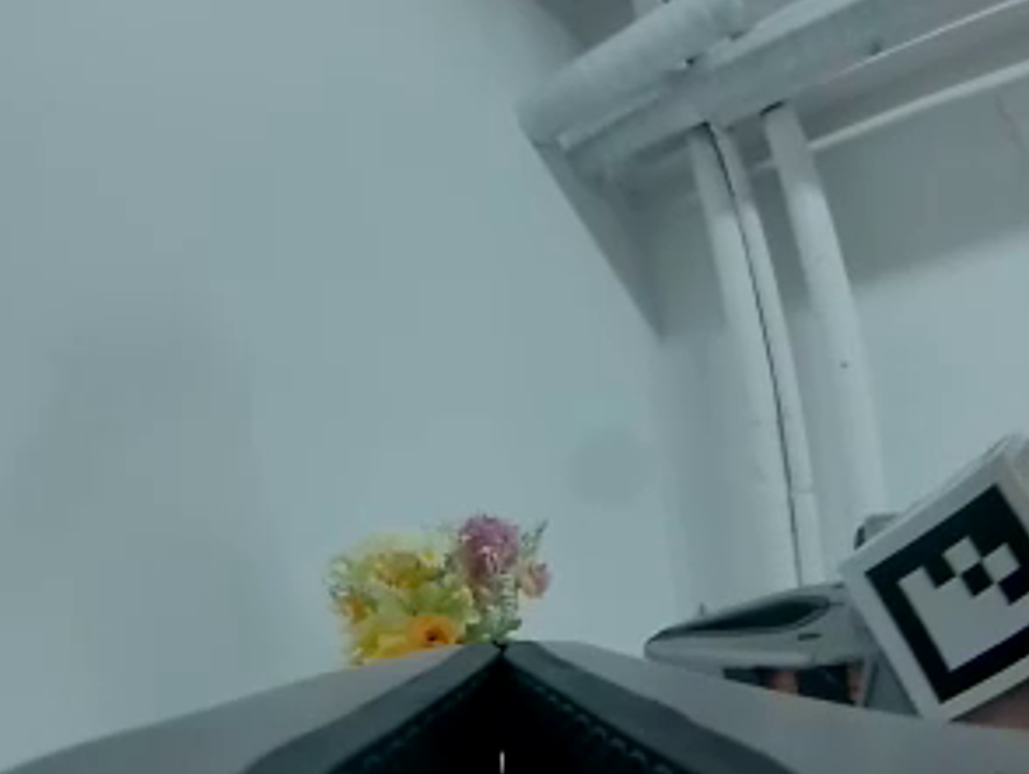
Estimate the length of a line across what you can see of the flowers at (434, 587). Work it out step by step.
True size ≈ 20.3 cm
Endpoints: (335, 603), (542, 570)
Size in pixels = sqrt((542 - 335)^2 + (603 - 570)^2) = 210 px
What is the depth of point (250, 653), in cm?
53.4
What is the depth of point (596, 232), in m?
1.305
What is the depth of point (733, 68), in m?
0.999
